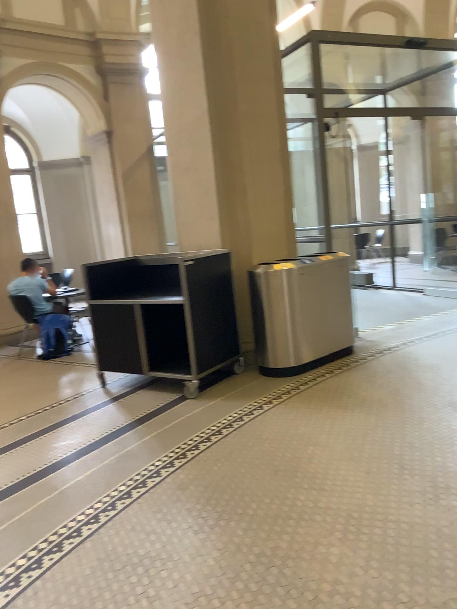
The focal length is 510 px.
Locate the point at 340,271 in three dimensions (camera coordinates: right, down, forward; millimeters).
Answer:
(1041, -296, 4758)

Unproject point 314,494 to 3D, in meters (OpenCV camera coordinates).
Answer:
(0.43, 0.98, 2.58)

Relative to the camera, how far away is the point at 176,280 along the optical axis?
4.34m

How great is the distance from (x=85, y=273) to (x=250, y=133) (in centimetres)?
208

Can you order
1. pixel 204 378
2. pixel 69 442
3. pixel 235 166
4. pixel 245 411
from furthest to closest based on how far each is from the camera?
pixel 235 166, pixel 204 378, pixel 245 411, pixel 69 442

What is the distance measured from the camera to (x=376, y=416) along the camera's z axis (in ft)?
11.4

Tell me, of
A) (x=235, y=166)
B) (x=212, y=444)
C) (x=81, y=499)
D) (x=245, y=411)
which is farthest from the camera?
(x=235, y=166)

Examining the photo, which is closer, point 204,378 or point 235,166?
point 204,378

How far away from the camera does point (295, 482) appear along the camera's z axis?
2.71 m

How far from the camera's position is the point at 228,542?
7.45ft

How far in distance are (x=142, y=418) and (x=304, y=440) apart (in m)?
1.33

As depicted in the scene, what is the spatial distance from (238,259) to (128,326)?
1251 mm

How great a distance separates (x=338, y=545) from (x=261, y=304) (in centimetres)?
255

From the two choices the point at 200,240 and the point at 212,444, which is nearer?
the point at 212,444

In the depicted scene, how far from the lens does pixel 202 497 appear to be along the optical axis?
2668 mm

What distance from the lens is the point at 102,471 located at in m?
3.09

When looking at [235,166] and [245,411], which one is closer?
[245,411]

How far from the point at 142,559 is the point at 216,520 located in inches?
15.6

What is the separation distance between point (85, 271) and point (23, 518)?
2626 mm

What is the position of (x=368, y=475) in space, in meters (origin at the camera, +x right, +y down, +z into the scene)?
(0.74, 0.92, 2.70)

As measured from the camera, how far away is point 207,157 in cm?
479

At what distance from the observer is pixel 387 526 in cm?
227

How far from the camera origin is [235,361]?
485 centimetres
